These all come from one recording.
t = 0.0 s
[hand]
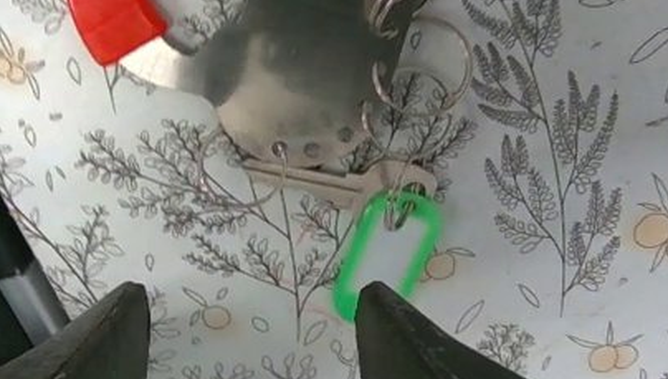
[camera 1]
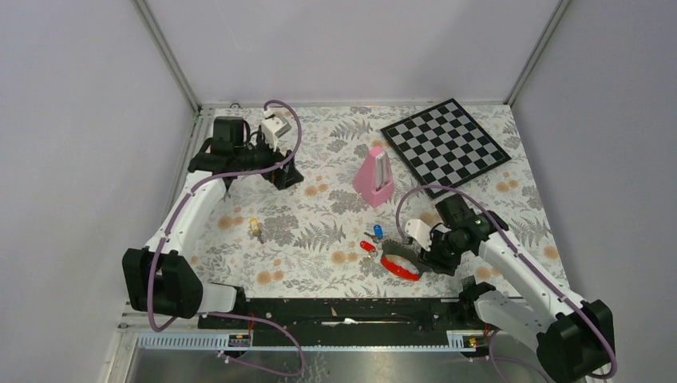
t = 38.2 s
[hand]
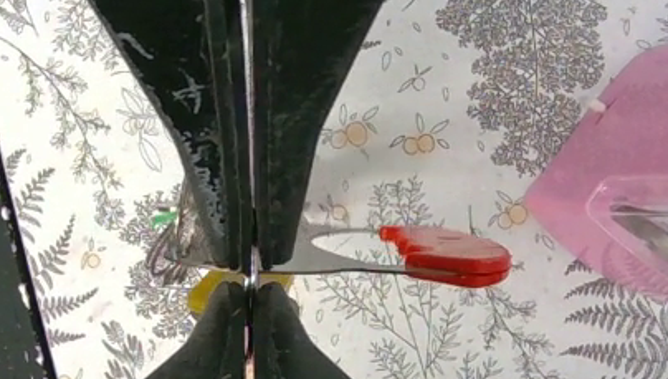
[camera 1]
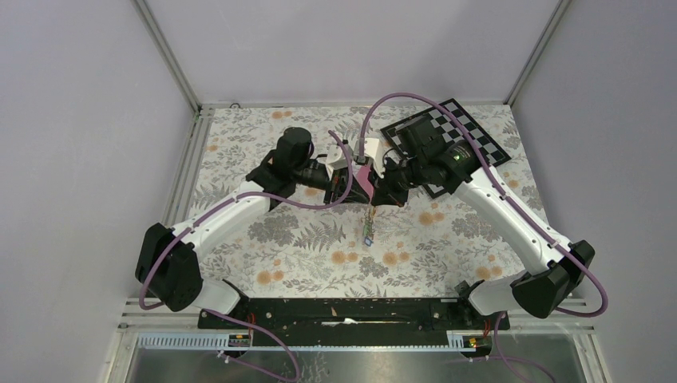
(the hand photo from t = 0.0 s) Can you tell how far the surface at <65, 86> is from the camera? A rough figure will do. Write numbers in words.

Seven inches.

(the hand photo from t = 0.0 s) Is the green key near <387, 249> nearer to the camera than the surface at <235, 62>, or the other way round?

The surface at <235, 62>.

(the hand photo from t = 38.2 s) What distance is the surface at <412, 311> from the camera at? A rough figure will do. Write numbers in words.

Fifteen inches.

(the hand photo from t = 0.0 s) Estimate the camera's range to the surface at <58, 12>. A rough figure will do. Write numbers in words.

Seven inches.

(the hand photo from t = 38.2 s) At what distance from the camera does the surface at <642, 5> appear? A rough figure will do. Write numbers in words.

Fifteen inches.

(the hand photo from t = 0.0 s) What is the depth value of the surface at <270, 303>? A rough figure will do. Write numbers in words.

Nine inches.

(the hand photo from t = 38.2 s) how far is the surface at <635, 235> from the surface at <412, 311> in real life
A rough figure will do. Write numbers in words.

Five inches.

